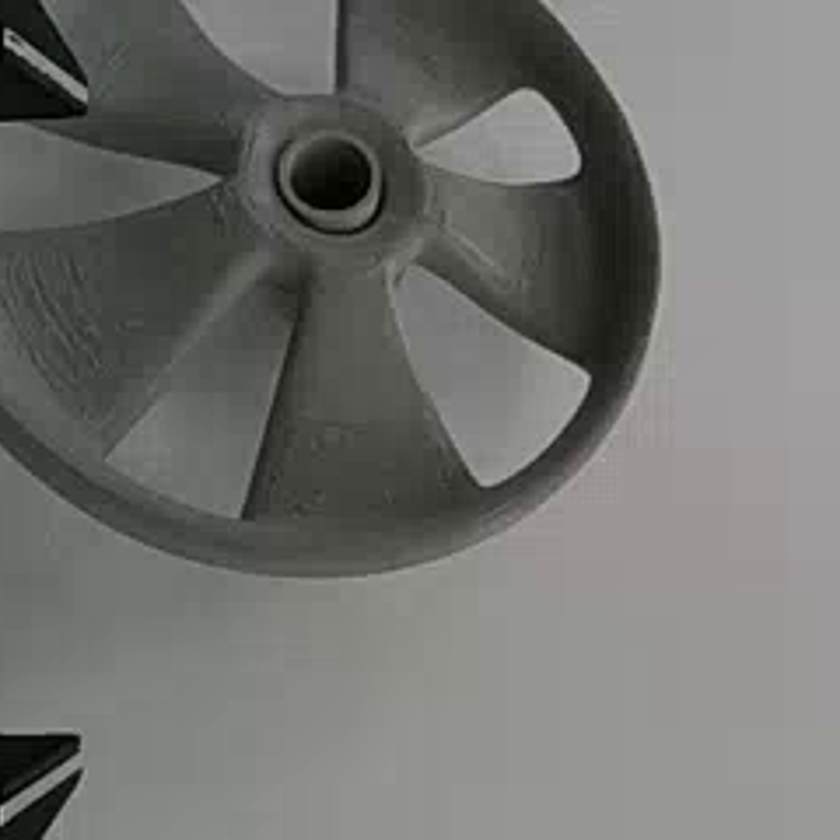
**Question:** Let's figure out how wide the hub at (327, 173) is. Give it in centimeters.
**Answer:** around 3.6 centimeters

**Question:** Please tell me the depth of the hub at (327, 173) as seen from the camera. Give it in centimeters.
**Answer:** around 29.2 centimeters

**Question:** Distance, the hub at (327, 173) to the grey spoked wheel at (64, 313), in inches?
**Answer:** around 4.3 inches

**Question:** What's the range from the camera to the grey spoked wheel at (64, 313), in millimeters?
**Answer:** around 260 millimeters

